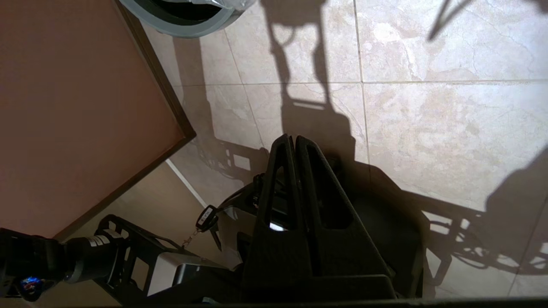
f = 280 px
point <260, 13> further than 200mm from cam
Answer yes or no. yes
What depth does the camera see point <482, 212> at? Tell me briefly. By my estimate, point <482, 212> is 554mm from the camera.
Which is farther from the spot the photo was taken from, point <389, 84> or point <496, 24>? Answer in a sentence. Between point <496, 24> and point <389, 84>, the one that lies farther from the camera is point <389, 84>.
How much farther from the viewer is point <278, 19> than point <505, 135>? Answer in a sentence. Seen from the camera, point <278, 19> lies further off than point <505, 135> by about 95mm.
